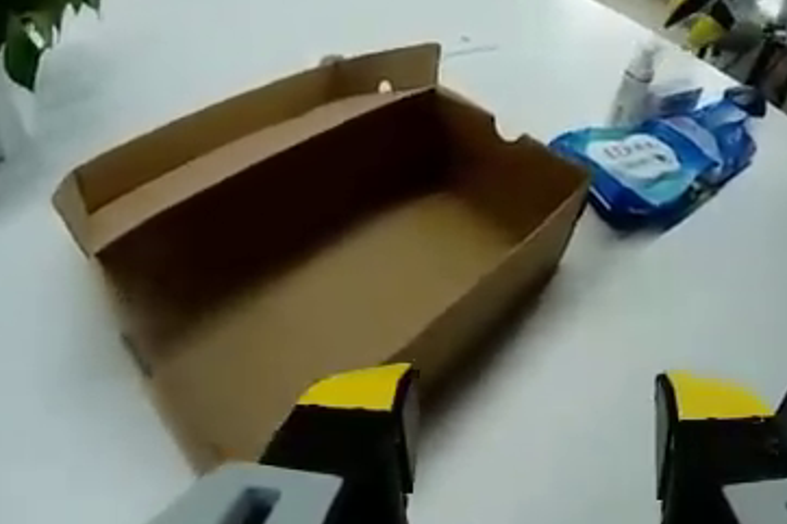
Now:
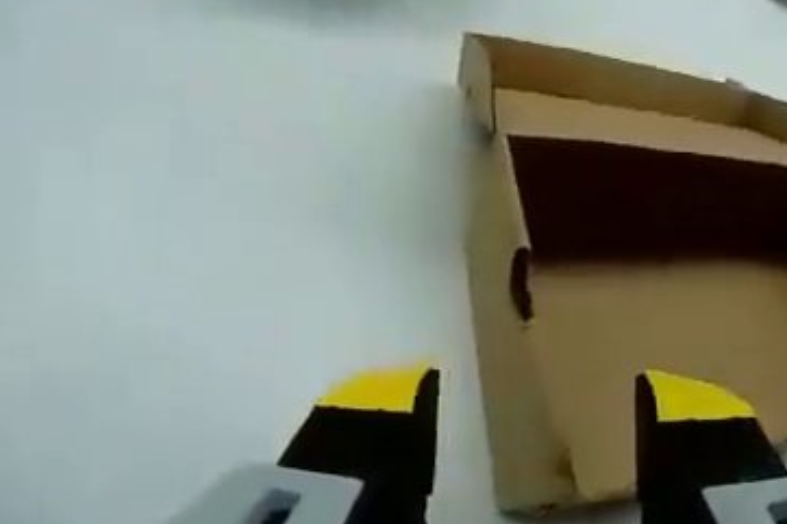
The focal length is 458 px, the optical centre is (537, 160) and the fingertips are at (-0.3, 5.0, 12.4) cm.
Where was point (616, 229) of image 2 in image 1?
[240, 257]
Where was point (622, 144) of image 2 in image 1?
[186, 196]
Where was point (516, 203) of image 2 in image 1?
[113, 303]
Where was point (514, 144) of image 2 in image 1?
[102, 257]
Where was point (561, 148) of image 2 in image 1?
[150, 229]
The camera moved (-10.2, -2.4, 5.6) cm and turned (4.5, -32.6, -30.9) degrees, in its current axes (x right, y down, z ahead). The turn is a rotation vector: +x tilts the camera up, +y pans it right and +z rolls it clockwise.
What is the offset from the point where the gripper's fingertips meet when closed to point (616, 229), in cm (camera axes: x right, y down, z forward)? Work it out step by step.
In image 1: (240, 257)
Lens distortion: too large to triangulate
Depth ≈ 27.7 cm
Right of the camera = (x − centre x) × depth ÷ focal length = (616 − 537) × 27.7 ÷ 458 = 4.8 cm
Down from the camera = (y − centre y) × depth ÷ focal length = (229 − 160) × 27.7 ÷ 458 = 4.2 cm
Offset = (right, down, depth) − fingertips = (4.8, 4.2, 27.7) − (-0.3, 5.0, 12.4) = (5.1, -0.8, 15.3) cm
If I closed now, would that point be between the fingertips? no
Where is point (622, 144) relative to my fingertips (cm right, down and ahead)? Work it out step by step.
In image 1: (186, 196)
Lens distortion: too large to triangulate
Depth ≈ 23.0 cm
Right of the camera = (x − centre x) × depth ÷ focal length = (622 − 537) × 23.0 ÷ 458 = 4.3 cm
Down from the camera = (y − centre y) × depth ÷ focal length = (144 − 160) × 23.0 ÷ 458 = -0.8 cm
Offset = (right, down, depth) − fingertips = (4.3, -0.8, 23.0) − (-0.3, 5.0, 12.4) = (4.6, -5.8, 10.6) cm
If I closed now, would that point be between the fingertips? no
